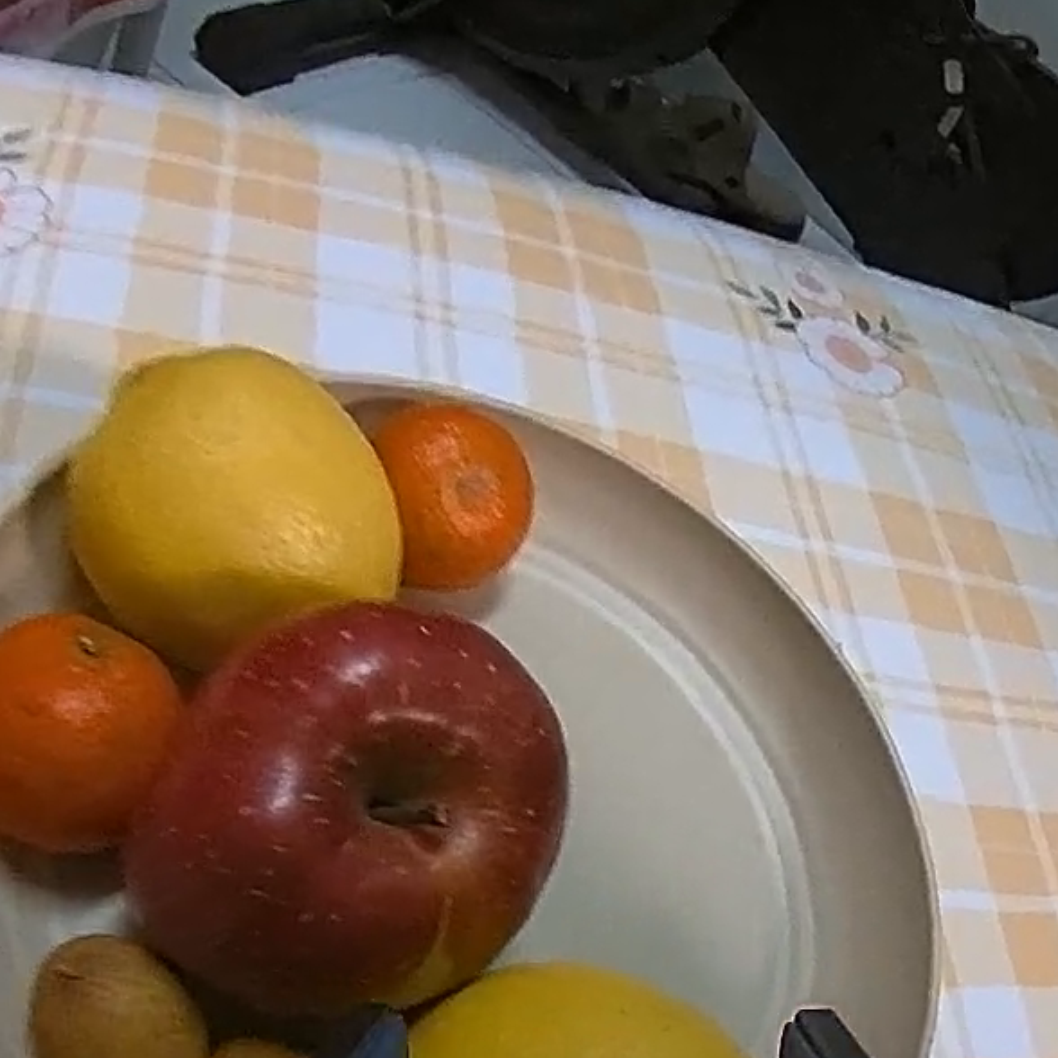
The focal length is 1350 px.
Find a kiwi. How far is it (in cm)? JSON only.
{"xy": [114, 1024], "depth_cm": 18.3}
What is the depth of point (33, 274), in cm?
29.1
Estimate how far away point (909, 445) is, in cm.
40.4
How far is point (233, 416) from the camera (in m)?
0.215
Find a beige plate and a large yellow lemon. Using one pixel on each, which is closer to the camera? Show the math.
Beige plate: at (744, 862), depth ~ 28.0 cm
Large yellow lemon: at (234, 504), depth ~ 21.2 cm
Compare the depths: 21.2 < 28.0
Answer: large yellow lemon
